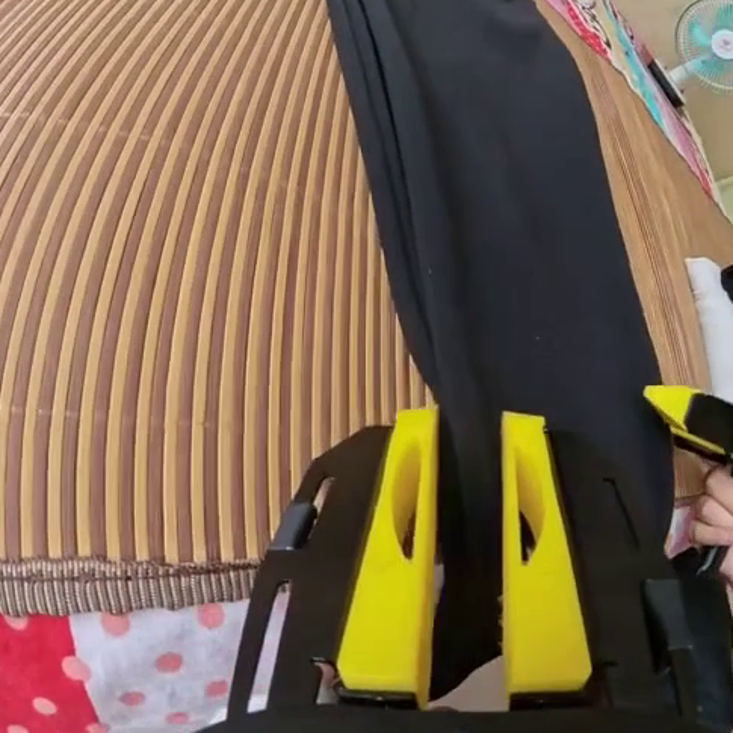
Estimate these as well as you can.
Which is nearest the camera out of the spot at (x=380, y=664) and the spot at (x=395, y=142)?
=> the spot at (x=380, y=664)
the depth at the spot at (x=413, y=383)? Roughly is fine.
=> 8 in
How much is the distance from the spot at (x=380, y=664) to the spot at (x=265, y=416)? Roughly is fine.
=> 4 in
